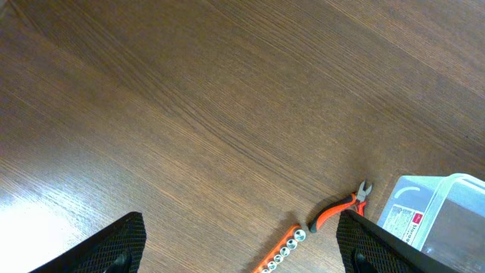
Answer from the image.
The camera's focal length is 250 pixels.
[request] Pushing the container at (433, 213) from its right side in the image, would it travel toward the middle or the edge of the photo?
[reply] The middle
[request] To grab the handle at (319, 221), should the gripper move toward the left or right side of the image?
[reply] Right
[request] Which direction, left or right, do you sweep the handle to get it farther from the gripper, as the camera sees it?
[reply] Right
